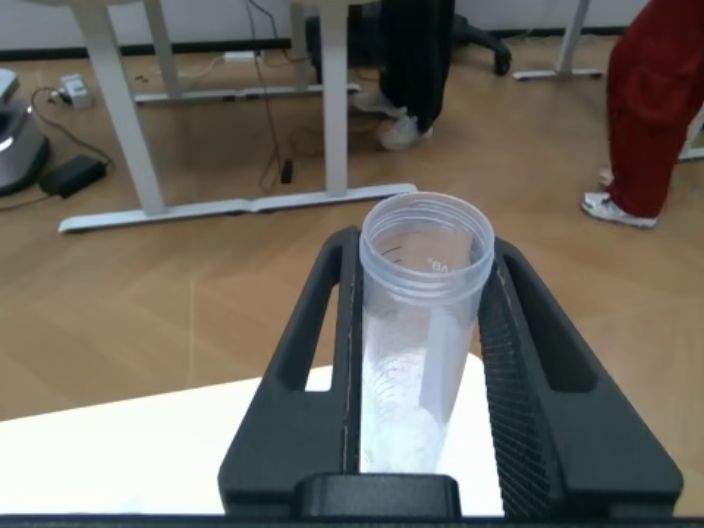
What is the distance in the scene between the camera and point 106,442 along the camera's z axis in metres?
0.287

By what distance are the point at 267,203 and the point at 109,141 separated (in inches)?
33.32

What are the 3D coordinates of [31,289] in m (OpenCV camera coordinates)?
(-0.897, 0.072, 1.384)

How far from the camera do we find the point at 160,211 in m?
1.593

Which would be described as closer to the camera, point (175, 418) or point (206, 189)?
point (175, 418)

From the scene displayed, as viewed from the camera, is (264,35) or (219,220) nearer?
(219,220)

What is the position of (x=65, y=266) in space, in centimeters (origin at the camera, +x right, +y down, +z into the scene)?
(-84.5, 0.7, 145.5)

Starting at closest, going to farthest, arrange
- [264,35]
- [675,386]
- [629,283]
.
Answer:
[675,386] < [629,283] < [264,35]

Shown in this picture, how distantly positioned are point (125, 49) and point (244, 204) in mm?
1784

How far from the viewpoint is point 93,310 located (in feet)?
4.356

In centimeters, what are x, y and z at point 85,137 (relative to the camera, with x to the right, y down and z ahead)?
(-110.3, -52.7, 204.5)

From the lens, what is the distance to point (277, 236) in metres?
1.557

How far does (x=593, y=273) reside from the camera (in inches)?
55.98

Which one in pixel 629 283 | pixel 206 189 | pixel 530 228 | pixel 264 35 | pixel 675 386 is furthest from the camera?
pixel 264 35

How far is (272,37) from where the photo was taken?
9.571 ft

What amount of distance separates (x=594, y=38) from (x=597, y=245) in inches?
91.26

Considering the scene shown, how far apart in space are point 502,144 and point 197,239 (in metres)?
1.310

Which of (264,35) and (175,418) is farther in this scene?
(264,35)

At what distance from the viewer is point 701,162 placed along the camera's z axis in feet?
6.317

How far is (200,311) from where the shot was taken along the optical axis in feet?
4.350

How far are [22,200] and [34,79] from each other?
1.174 metres

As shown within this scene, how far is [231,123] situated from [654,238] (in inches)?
69.09

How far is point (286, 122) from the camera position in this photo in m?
2.169
